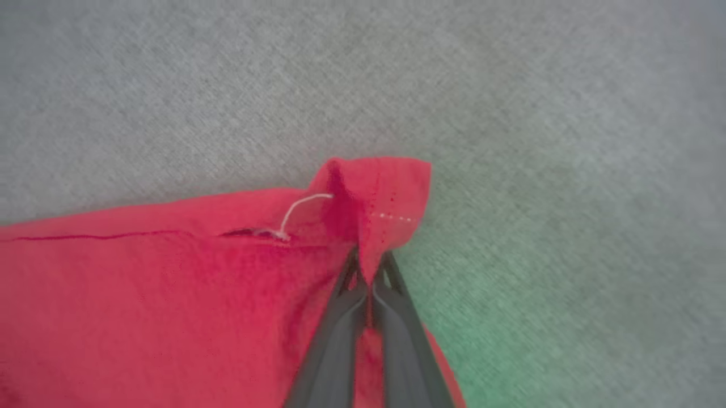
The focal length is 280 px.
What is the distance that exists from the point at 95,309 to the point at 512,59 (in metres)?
0.206

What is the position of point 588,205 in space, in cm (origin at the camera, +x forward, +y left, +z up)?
(11.0, -9.0, 0.0)

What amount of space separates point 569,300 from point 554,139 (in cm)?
6.4

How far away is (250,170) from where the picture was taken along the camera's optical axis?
0.119m

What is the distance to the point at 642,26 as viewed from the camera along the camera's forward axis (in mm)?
109

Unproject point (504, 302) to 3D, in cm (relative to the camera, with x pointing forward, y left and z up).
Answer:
(11.1, -5.6, -3.9)

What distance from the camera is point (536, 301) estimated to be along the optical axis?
111mm

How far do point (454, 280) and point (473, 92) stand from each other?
77 mm

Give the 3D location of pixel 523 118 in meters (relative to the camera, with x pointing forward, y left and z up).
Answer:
(0.112, -0.065, 0.035)

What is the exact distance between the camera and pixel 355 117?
11.6cm

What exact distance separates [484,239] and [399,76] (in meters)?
0.075

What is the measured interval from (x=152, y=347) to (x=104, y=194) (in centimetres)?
7.3

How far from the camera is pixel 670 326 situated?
10.8cm

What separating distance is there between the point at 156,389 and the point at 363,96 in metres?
0.155

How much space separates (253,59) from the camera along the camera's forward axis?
0.394 feet

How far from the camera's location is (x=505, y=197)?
0.112 m

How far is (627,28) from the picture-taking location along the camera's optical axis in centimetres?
10.9

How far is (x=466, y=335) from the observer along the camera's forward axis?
0.112 m
